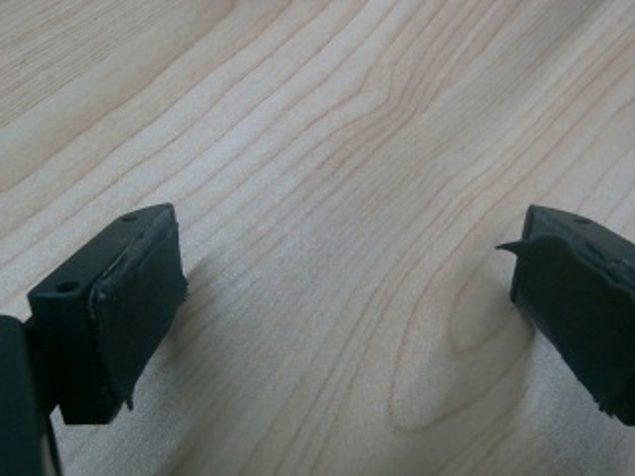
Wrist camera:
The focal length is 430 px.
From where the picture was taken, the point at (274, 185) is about 11.4 centimeters away.
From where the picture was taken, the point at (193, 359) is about 9.5 centimeters away.
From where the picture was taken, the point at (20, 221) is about 10.9 centimeters away.
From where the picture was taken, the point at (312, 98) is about 12.7 centimeters away.
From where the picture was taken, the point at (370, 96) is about 12.7 centimeters away.
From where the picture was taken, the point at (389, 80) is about 13.0 centimeters away.
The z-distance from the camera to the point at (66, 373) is 6.5 centimeters.
